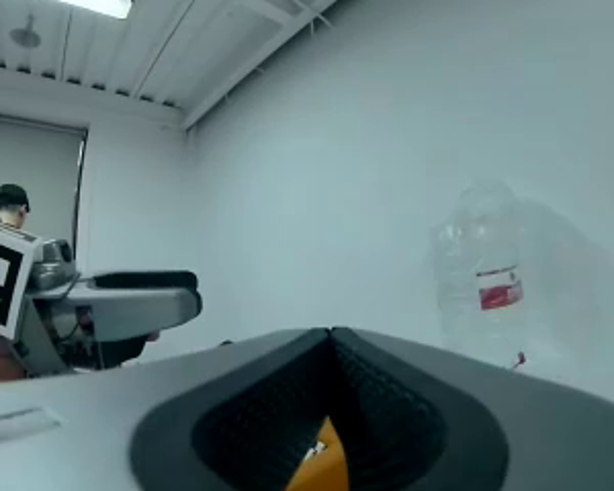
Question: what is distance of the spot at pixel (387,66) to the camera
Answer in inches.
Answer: The camera sees the spot at pixel (387,66) at a depth of 53 in.

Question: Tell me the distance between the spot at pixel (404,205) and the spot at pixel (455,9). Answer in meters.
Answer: In the real scene, the spot at pixel (404,205) and the spot at pixel (455,9) are separated by 0.95 m, point to point.

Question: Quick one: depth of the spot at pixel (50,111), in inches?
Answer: From where the picture was taken, the spot at pixel (50,111) is about 89 in away.

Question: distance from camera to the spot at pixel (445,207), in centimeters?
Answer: From the lens, the spot at pixel (445,207) is about 118 cm away.

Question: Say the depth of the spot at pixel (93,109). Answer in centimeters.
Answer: Seen from the camera, the spot at pixel (93,109) lies at a depth of 250 cm.

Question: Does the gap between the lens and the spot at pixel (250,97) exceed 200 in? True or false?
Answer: false

